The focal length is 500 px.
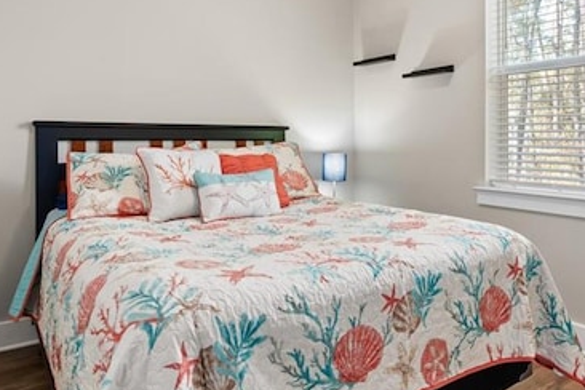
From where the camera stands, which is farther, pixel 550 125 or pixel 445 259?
pixel 550 125

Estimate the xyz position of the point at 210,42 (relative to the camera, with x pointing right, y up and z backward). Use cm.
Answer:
(-53, 102, -330)

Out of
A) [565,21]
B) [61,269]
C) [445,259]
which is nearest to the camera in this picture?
[445,259]

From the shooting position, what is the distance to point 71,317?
5.50ft

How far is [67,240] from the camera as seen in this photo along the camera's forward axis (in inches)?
83.6

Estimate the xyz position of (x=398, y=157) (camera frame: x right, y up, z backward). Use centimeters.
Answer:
(78, 28, -354)

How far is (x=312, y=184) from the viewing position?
3.15 m

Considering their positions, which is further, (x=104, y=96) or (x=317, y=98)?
(x=317, y=98)

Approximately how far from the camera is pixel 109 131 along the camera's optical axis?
9.77ft

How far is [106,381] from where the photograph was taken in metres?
1.19

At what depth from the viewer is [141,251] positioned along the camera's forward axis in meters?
1.72

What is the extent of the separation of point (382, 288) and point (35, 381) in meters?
1.82

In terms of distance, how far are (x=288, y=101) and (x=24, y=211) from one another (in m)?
1.77

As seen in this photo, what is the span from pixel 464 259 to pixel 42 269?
1.90 meters

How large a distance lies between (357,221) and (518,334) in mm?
801

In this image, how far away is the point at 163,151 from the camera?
263 cm

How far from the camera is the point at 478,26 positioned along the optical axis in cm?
283

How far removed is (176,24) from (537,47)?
7.21 ft

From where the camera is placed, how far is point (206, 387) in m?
1.25

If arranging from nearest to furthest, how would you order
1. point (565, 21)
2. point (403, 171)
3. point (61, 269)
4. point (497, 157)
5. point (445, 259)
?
point (445, 259) < point (61, 269) < point (565, 21) < point (497, 157) < point (403, 171)

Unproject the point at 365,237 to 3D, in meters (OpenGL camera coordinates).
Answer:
(0.28, -0.16, -1.86)

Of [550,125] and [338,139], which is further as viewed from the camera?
[338,139]

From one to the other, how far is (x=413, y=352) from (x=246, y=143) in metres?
2.17
